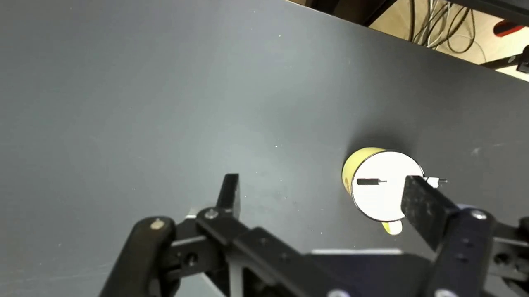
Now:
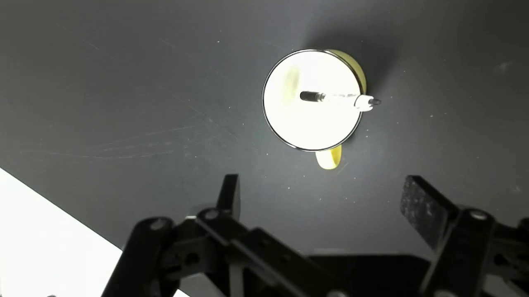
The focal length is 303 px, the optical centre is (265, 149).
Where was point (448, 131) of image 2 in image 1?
[454, 194]
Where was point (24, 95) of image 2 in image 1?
[27, 217]
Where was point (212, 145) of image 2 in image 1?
hidden
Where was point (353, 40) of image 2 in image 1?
[383, 139]
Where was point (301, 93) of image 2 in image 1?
[359, 180]
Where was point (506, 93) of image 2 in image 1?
[482, 166]
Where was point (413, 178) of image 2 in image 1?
on the gripper
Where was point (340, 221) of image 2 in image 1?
hidden
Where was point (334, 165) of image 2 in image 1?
[401, 230]
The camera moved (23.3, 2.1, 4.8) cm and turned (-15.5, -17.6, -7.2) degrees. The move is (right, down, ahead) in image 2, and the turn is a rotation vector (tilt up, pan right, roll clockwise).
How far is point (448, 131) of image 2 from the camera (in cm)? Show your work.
Same point in image 1: (454, 194)
Lens distortion: small
With the camera's turn undone = (454, 194) rotated by (15.5, 17.6, 7.2) degrees = (610, 149)
Parallax in x = 610 - 448 = 162 px
Pixels from centre = 610 - 265 = 345 px
Depth = (focal length * move right - pixels from centre * move ahead) / parallax = (303 * 23.3 - 345 * 4.8) / 162 = (7059.9 - 1656) / 162 = 5403.9 / 162 = 33.4 cm
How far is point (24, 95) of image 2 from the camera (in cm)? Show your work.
Same point in image 1: (27, 217)
Lens distortion: small
With the camera's turn undone = (27, 217) rotated by (15.5, 17.6, 7.2) degrees = (152, 110)
Parallax in x = 152 - 24 = 128 px
Pixels from centre = 152 - 265 = -113 px
Depth = (focal length * move right - pixels from centre * move ahead) / parallax = (303 * 23.3 - (-113) * 4.8) / 128 = (7059.9 - (-542.4)) / 128 = 7602.3 / 128 = 59.4 cm
